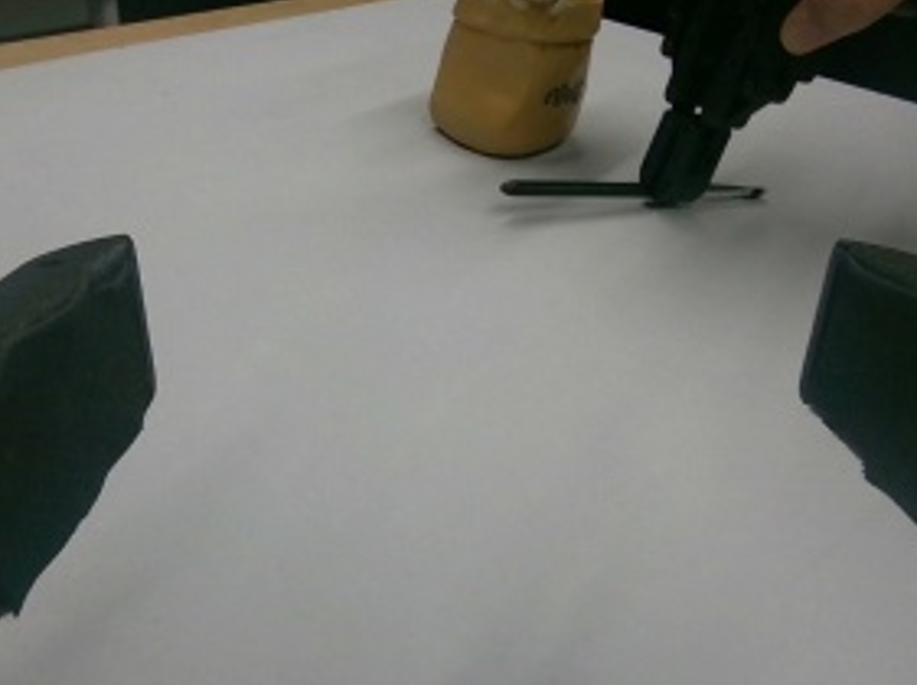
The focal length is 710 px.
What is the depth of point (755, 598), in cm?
17.3
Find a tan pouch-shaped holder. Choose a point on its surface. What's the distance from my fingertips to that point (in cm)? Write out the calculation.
Where the fingertips would meet: pixel (490, 306), depth ≈ 11.2 cm
Tan pouch-shaped holder: pixel (517, 53), depth ≈ 33.9 cm
Ahead = object depth − fingertip depth = 33.9 − 11.2 = 22.7 cm
Right of the fingertips ≈ 3.3 cm
Down from the fingertips ≈ -11.7 cm
Distance = √(ahead² + right² + down²) = √(22.7² + 3.3² + (-11.7)²) = 25.8 cm
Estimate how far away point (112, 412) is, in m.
0.08
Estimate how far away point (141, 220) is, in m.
0.28
